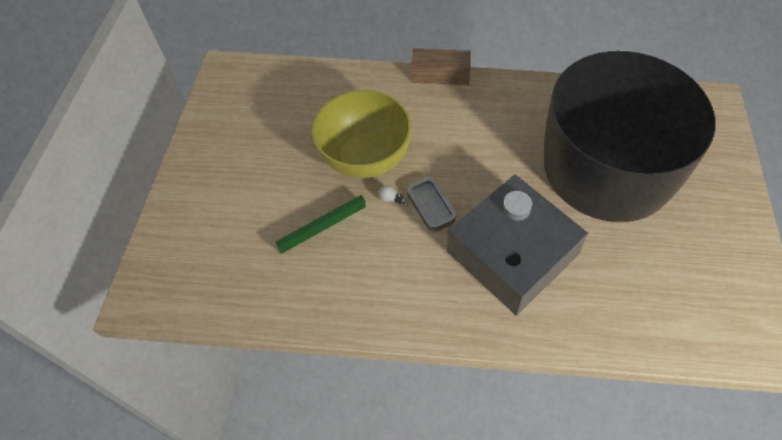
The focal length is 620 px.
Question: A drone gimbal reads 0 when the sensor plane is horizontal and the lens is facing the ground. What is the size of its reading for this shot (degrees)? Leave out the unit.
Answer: 31

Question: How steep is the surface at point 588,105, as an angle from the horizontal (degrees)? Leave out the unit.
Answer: 82

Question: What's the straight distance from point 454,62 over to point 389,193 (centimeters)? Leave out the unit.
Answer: 25.8

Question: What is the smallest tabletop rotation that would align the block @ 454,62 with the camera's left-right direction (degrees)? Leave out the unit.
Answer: 5

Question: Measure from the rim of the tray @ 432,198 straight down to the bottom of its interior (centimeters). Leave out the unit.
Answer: 0.8

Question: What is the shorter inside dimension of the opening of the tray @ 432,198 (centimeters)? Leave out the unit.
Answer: 3.3

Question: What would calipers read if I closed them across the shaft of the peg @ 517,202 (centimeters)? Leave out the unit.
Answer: 3.7

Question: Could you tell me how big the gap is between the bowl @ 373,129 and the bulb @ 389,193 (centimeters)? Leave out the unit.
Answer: 1.7

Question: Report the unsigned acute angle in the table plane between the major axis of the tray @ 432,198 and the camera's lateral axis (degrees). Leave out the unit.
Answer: 64

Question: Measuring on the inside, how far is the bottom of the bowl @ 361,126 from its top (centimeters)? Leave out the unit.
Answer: 6.3

